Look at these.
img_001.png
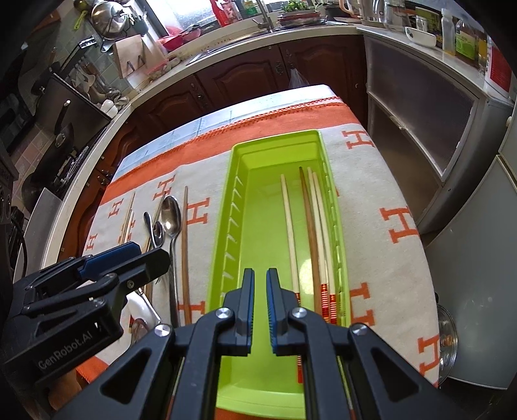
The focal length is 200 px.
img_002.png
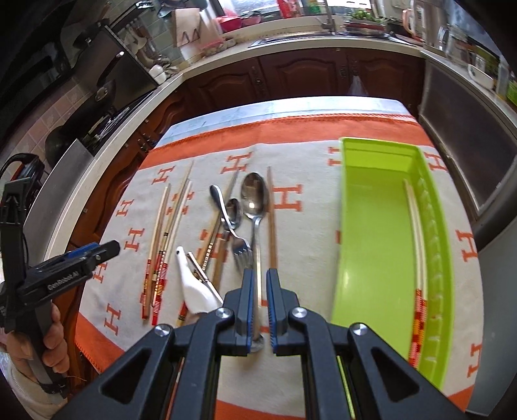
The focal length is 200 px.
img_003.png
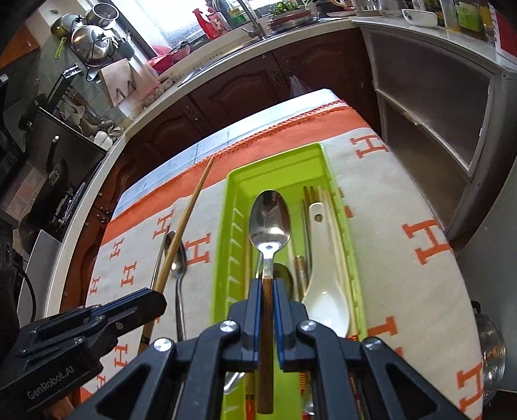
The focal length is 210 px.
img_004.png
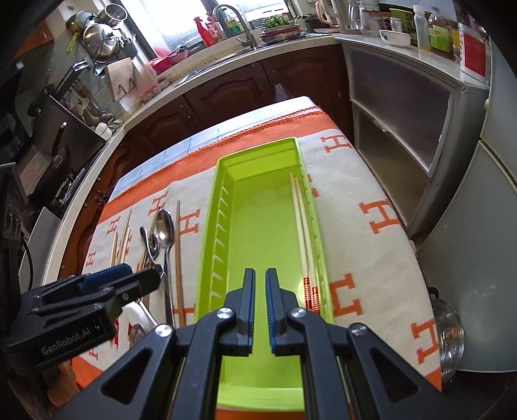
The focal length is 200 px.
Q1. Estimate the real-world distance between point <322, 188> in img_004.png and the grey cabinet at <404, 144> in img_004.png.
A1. About 50 centimeters.

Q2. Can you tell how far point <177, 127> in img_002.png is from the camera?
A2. About 50 centimeters.

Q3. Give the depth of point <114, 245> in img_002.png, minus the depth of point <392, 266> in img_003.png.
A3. 3 centimeters.

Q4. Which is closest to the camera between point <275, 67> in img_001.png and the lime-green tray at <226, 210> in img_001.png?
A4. The lime-green tray at <226, 210> in img_001.png.

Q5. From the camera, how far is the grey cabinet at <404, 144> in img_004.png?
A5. About 48 centimeters.

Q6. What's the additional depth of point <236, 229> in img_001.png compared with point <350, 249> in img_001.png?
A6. About 4 centimeters.

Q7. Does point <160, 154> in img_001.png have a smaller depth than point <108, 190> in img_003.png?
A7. Yes.

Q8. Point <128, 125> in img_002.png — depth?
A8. About 45 centimeters.

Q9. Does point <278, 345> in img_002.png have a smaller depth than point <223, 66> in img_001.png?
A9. Yes.

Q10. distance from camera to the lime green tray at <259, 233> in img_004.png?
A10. About 24 centimeters.

